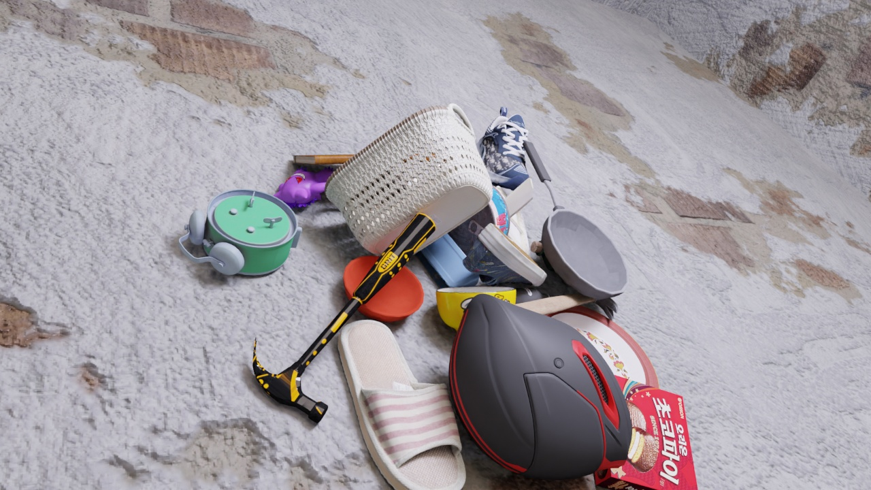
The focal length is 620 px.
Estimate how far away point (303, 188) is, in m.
0.976
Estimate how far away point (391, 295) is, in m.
0.891
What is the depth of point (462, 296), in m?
0.883
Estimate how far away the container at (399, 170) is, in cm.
96.0
